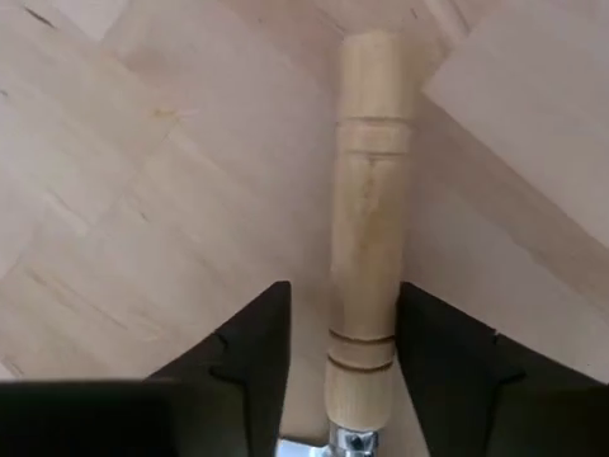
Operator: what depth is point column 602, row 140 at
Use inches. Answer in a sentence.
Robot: The camera is separated from point column 602, row 140 by 4 inches.
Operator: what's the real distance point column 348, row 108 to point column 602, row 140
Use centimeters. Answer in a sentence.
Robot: Measured point to point, point column 348, row 108 and point column 602, row 140 are 7 centimeters apart.
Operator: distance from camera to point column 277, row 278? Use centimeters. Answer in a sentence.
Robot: From where the picture was taken, point column 277, row 278 is about 12 centimeters away.
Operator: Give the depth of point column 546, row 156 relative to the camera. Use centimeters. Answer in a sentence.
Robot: The z-distance from the camera to point column 546, row 156 is 11 centimeters.
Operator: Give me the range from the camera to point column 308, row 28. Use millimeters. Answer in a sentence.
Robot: Relative to the camera, point column 308, row 28 sits at a depth of 111 millimeters.
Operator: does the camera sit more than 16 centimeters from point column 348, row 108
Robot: No
